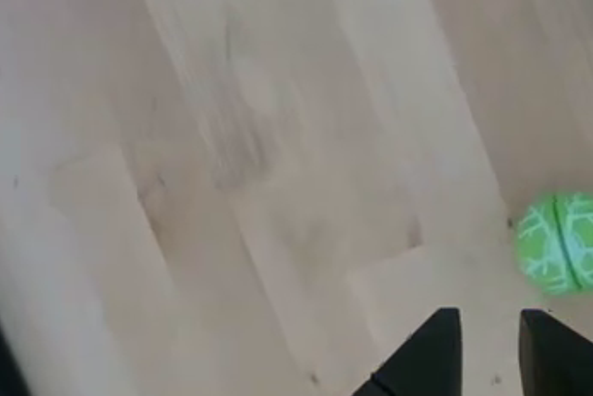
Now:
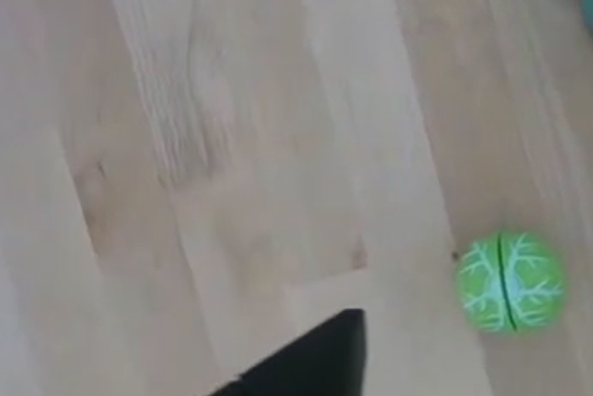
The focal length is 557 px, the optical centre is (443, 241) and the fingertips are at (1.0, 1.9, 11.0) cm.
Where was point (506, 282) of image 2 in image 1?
[566, 243]
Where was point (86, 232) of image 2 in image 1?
[154, 240]
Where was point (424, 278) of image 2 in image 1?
[481, 249]
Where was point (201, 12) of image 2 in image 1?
[234, 13]
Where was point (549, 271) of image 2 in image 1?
out of view
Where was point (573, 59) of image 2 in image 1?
out of view
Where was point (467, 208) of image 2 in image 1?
[517, 174]
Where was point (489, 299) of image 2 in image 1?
[550, 261]
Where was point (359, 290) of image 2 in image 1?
[419, 268]
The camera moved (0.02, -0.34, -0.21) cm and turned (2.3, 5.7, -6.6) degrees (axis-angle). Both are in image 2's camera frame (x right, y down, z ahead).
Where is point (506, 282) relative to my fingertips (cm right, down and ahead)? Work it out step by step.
Match in image 1: (566, 243)
Lens distortion: small
With the camera's turn undone = (566, 243) rotated by (-2.3, -5.7, 6.6) degrees = (507, 276)
Parallax in y = 276 - 282 = -6 px, too small to triangulate
Estimated depth ≈ 25.0 cm
Right of the camera = (x - centre x) · depth / focal length = (506 - 443) · 25.0 / 557 = 2.8 cm
Down from the camera = (y - centre y) · depth / focal length = (282 - 241) · 25.0 / 557 = 1.8 cm
From the fingertips = (right, down, depth) - fingertips = (2.8, 1.8, 25.0) - (1.0, 1.9, 11.0) = (1.8, -0.1, 14.0) cm
Would the fingertips close on that exact spot? no
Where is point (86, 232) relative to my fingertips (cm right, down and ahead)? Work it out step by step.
Match in image 1: (154, 240)
Lens distortion: small
With the camera's turn undone = (154, 240) rotated by (-2.3, -5.7, 6.6) degrees = (81, 224)
Parallax in y = 224 - 232 = -8 px, too small to triangulate
Estimated depth ≈ 28.9 cm
Right of the camera ≈ -18.7 cm
Down from the camera ≈ -0.5 cm
From the fingertips = (right, down, depth) - fingertips = (-18.7, -0.5, 28.9) - (1.0, 1.9, 11.0) = (-19.7, -2.4, 17.9) cm
Would the fingertips close on that exact spot? no
